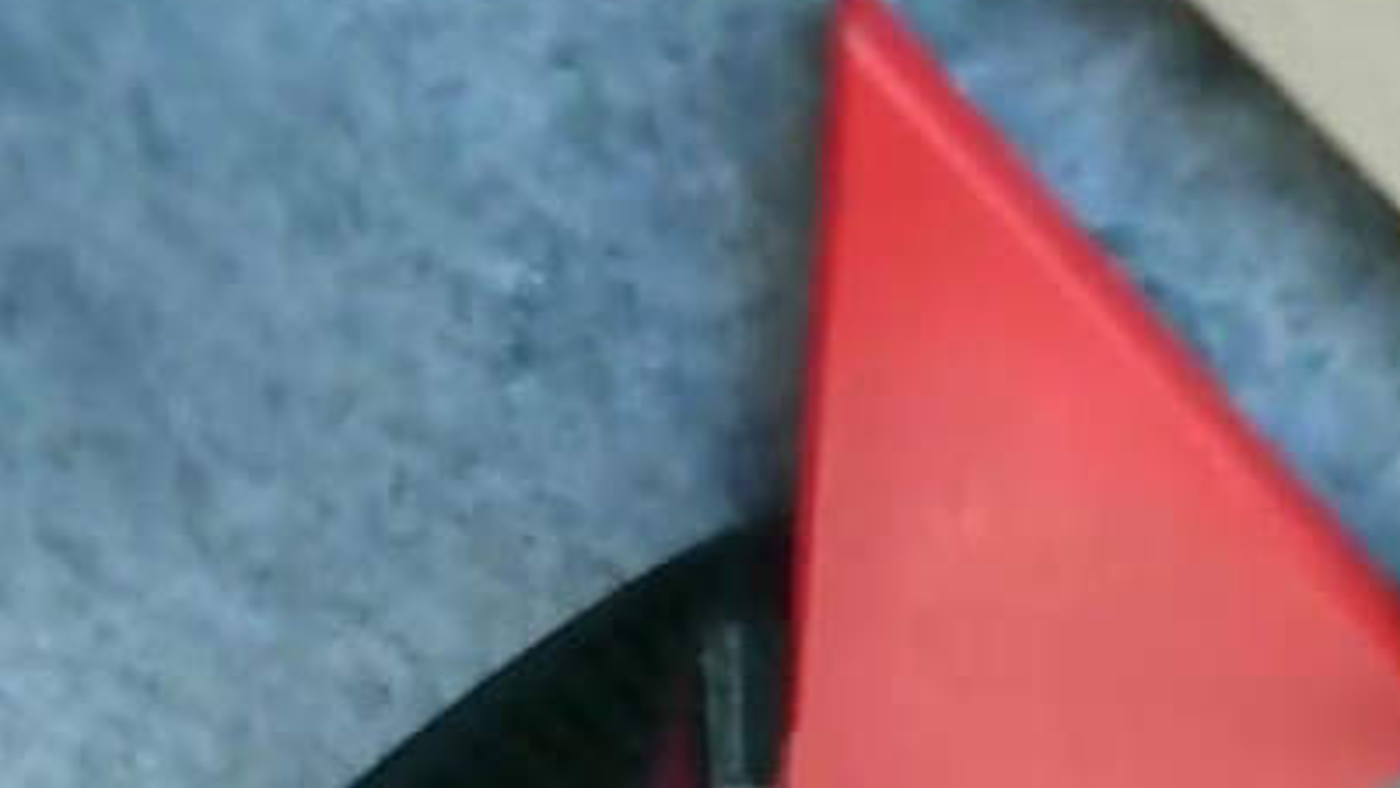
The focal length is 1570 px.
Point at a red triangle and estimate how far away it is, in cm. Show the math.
Position in the image: (1097, 653)
Opposite edges: (801, 533), (1374, 573)
Size in the image = √((1374 - 801)² + (573 - 533)²) = 574 px
Actual size ≈ 3.8 cm
Depth = focal length × actual size / size in the image = 1570 × 3.8 / 574 = 10.4 cm
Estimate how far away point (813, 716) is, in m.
0.11
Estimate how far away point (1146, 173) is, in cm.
9.6
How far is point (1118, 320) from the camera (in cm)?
9.4
